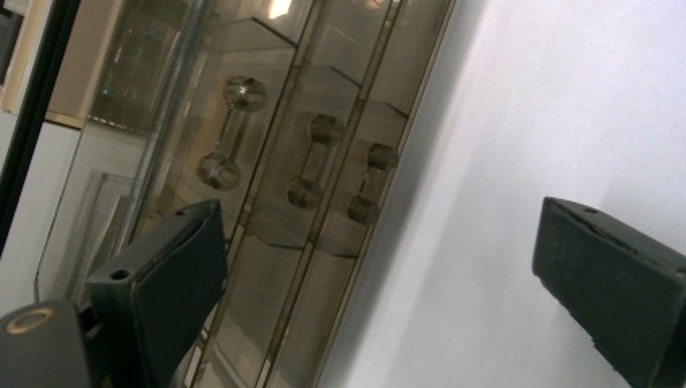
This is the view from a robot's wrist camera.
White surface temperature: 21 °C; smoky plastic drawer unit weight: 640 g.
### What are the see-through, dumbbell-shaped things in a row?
They look like the handles on the fronts of smoky plastic drawers.

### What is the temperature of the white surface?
21 °C

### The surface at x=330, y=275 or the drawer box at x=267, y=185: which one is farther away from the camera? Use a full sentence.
Depth comparison of the surface at x=330, y=275 and the drawer box at x=267, y=185: the farther is the surface at x=330, y=275.

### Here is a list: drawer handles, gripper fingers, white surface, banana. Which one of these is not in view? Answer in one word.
Banana

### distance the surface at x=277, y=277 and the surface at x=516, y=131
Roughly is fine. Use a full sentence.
In the real scene, the surface at x=277, y=277 and the surface at x=516, y=131 are separated by 4 inches, point to point.

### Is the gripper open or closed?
It is open.

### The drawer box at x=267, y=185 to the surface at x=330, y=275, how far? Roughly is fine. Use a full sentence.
Between the drawer box at x=267, y=185 and the surface at x=330, y=275, the distance is 2 inches.

